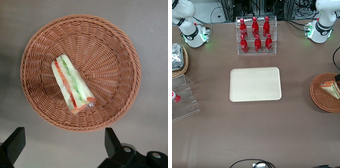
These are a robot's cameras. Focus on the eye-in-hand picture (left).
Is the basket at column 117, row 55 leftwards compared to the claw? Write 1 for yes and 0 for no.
0
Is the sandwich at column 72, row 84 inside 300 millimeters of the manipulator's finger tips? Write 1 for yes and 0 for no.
1
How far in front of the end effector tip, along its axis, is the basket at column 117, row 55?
7.8 inches.
